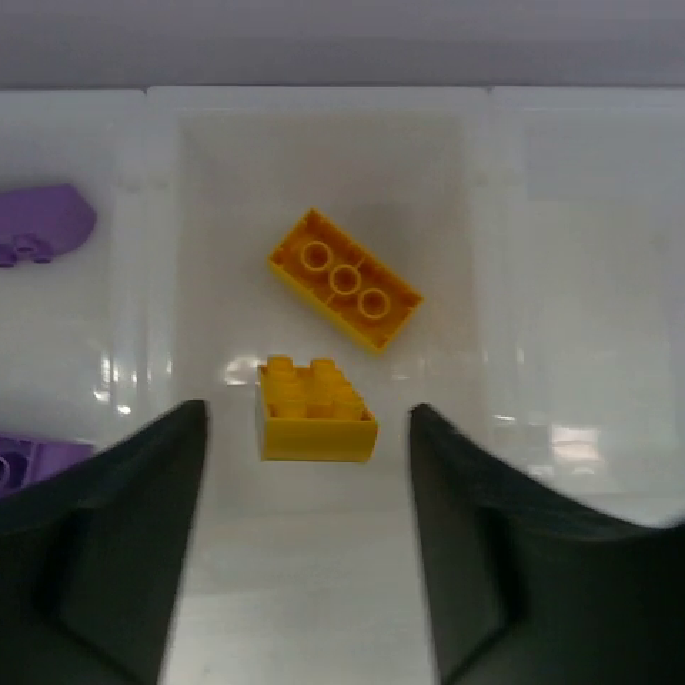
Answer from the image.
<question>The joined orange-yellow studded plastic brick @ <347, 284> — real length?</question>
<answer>6.3 cm</answer>
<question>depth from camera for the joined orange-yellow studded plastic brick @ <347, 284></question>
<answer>24.1 cm</answer>
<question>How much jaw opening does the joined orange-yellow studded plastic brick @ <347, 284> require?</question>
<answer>3.2 cm</answer>
